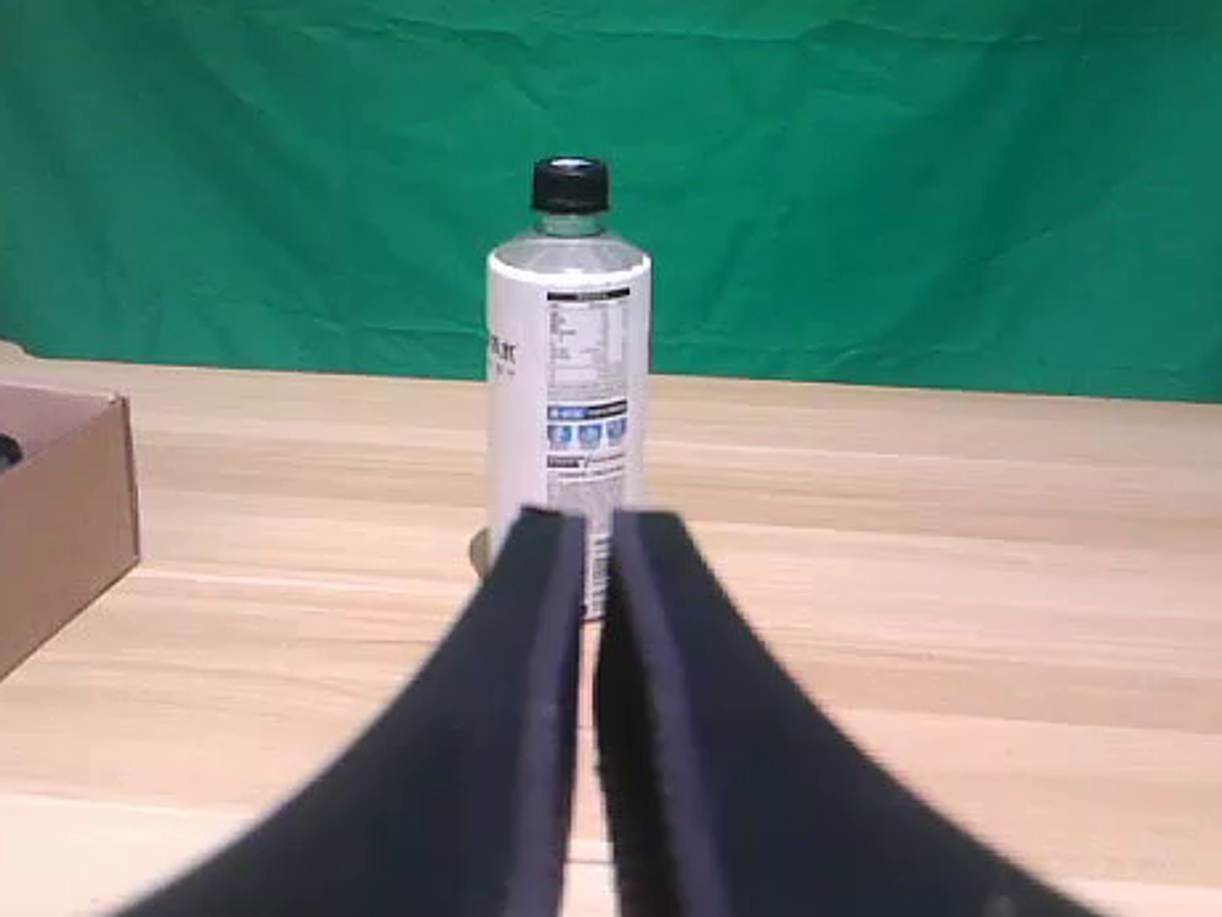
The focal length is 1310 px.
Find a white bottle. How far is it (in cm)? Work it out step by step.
Position in the image: (567, 285)
Endpoints: (490, 386), (646, 386)
Span in pixels = 646 - 490 = 156 px
Actual span ≈ 6.3 cm
Distance = focal length × actual span / span in pixels = 1310 × 6.3 / 156 = 52.9 cm
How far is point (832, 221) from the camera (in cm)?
104.3
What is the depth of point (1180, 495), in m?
0.67
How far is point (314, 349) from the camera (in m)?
1.12
